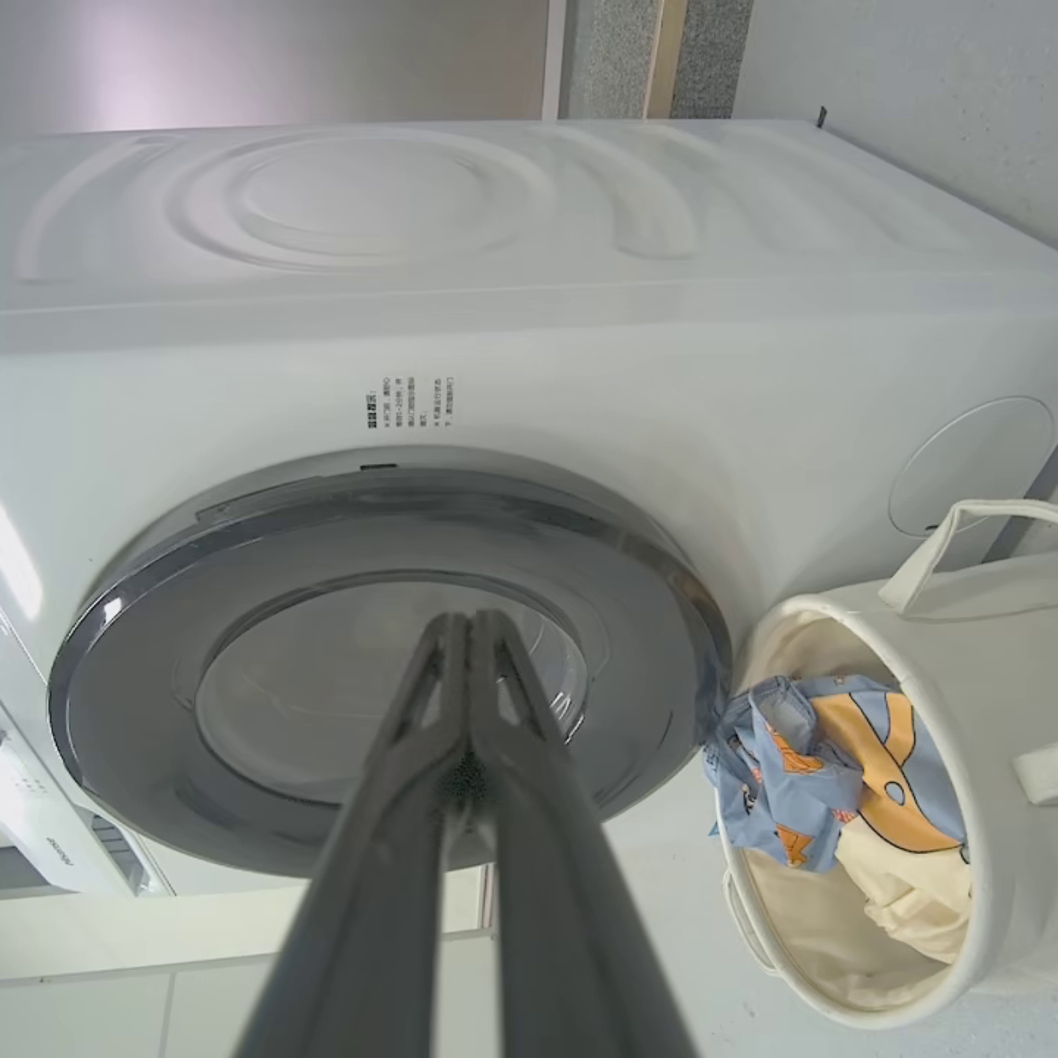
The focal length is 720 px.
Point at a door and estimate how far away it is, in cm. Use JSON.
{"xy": [153, 631], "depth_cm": 43.3}
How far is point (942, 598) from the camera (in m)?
0.412
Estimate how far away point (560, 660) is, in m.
0.535
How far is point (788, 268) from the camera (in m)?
0.431
